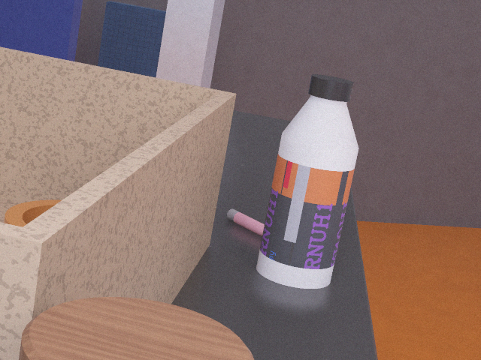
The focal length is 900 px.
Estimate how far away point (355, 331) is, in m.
0.578
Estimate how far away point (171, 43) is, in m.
1.705
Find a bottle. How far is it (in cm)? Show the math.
Pixel: (310, 189)
Edge pixels: (291, 285), (333, 76)
Size in the image = √((333 - 291)² + (285 - 76)²) = 213 px
True size ≈ 15.0 cm
Distance = focal length × true size / size in the image = 900 × 15.0 / 213 = 63.4 cm
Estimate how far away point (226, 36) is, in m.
3.018
